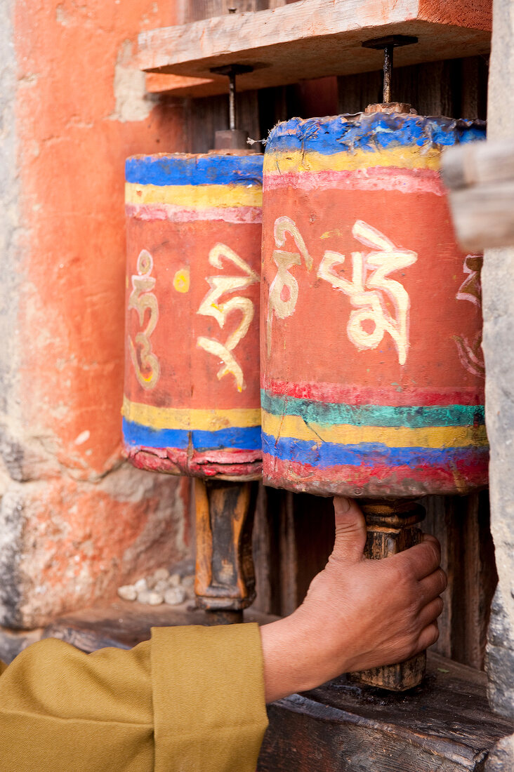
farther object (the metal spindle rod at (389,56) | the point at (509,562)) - The metal spindle rod at (389,56).
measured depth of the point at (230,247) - 119.5 cm.
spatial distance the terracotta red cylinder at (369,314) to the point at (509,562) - 21.1 cm.
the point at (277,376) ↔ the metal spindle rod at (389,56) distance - 27.8 cm.
